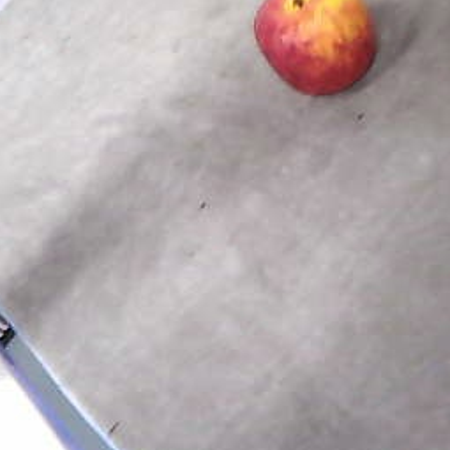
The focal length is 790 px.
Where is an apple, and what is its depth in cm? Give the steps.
Position in the image: (315, 32)
Endpoints: (272, 64), (364, 2)
Span in the image = sqrt((364 - 272)^2 + (64 - 2)^2) = 111 px
Actual span: about 6.7 cm
Depth = focal length * actual span / span in the image = 790 * 6.7 / 111 = 47.7 cm
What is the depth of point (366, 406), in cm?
39.4
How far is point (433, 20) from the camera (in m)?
0.509
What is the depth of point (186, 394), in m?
0.461
